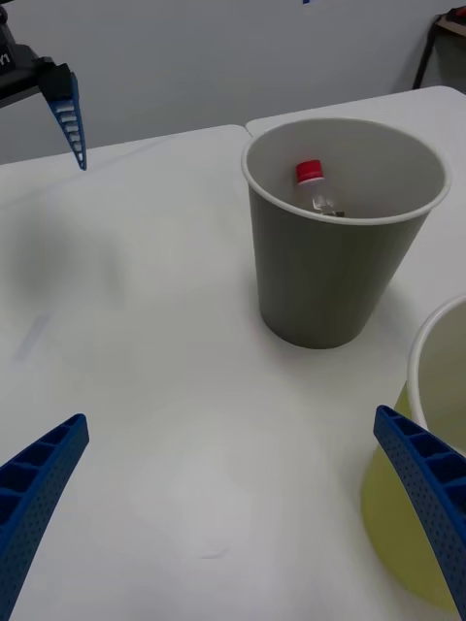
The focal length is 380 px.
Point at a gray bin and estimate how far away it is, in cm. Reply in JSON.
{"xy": [319, 273], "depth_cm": 39.3}
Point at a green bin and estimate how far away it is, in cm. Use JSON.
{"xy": [389, 524], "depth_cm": 31.2}
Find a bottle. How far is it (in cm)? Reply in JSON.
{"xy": [316, 190], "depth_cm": 46.7}
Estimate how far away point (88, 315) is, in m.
0.55
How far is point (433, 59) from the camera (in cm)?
185.1
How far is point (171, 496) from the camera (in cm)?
39.4
